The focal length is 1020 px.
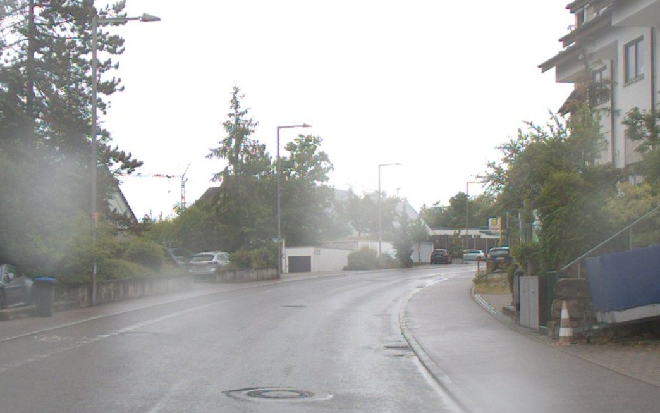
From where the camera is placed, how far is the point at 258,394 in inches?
474

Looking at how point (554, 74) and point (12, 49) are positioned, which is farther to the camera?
point (554, 74)

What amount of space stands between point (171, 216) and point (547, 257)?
46547mm

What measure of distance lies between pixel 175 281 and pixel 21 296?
13.6m

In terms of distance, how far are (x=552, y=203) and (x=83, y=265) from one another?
13696 millimetres

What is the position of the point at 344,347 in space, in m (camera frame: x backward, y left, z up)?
(-19.02, -0.28, -2.51)

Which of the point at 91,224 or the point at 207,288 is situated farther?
the point at 207,288

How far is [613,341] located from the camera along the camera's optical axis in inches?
723

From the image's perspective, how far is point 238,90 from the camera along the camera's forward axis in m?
60.2

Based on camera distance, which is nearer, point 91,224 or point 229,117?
point 91,224

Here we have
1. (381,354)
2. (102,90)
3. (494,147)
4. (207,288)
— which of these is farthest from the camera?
(207,288)

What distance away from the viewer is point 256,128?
196 ft

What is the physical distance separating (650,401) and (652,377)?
7.25 feet

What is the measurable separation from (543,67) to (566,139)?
72.8 feet

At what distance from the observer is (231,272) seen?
49.6 metres

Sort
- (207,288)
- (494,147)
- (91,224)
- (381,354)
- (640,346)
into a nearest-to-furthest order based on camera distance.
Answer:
(640,346) → (381,354) → (494,147) → (91,224) → (207,288)

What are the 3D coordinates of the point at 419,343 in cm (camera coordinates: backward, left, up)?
(-1932, -169, -248)

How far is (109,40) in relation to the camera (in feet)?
119

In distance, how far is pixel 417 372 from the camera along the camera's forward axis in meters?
15.1

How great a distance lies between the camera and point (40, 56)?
35.6 m

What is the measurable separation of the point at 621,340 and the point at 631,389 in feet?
22.1

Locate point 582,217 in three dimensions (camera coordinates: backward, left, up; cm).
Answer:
(-2121, -517, -22)

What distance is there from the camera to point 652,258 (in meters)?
17.9
